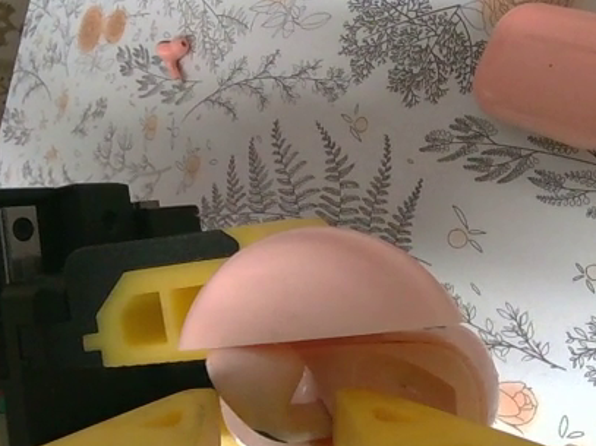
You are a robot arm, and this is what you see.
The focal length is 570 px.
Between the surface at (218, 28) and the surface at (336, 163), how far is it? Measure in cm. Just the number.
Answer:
13.3
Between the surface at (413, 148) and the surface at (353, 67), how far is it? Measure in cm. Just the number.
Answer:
5.5
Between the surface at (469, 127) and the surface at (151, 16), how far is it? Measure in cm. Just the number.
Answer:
26.5
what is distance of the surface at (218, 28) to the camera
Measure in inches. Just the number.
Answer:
13.8
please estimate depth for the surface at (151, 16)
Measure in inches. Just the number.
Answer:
15.9
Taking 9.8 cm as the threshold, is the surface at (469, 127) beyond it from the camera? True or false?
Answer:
True.
